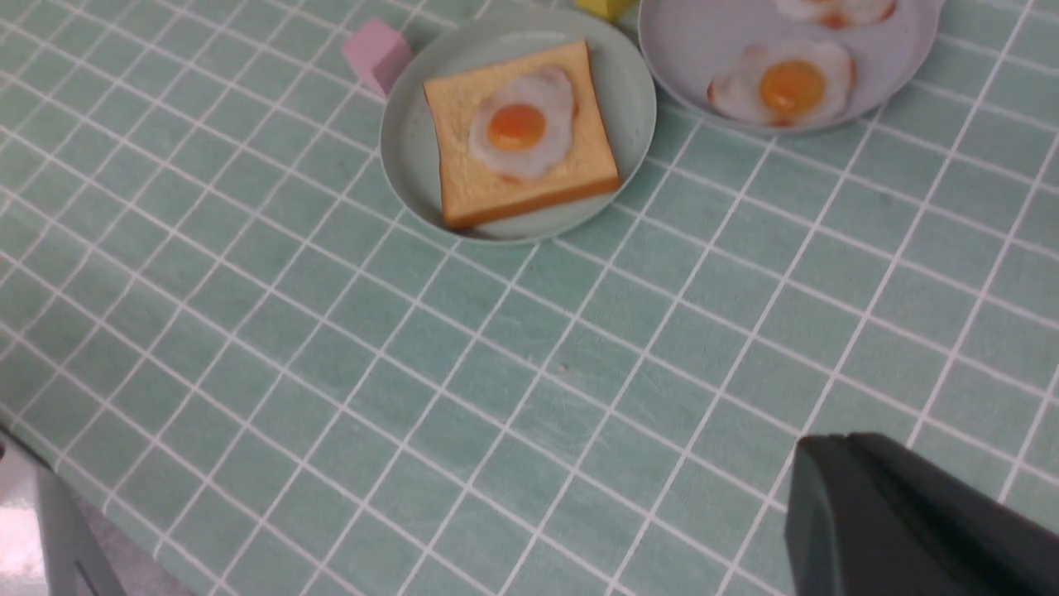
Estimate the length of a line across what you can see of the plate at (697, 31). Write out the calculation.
Real size ≈ 16.5 cm
Edges: (649, 67), (919, 67)
Size in the image = 919 - 649 = 270 px
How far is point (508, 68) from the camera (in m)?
0.52
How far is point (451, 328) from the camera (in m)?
0.47
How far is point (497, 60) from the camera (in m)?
0.54
